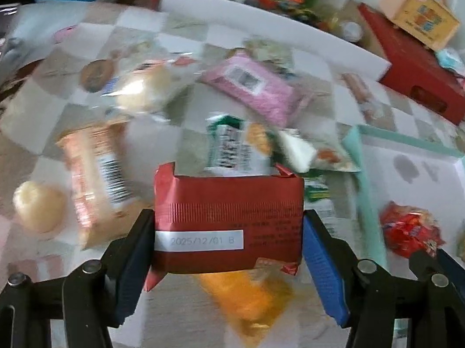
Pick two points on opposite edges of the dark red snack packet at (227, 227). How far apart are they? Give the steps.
Real size: about 3.8 cm
Endpoints: (227, 271), (229, 176)
Apparent size = sqrt((229 - 227)^2 + (271 - 176)^2) = 95 px
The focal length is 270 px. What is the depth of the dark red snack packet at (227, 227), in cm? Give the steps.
Distance from the camera = focal length * real size / apparent size = 270 * 3.8 / 95 = 10.8 cm
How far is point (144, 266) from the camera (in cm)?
8.7
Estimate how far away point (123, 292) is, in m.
0.065
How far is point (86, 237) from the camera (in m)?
0.162
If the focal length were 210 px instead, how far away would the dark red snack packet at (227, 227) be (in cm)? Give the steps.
Distance from the camera = focal length * real size / apparent size = 210 * 3.8 / 95 = 8.4 cm
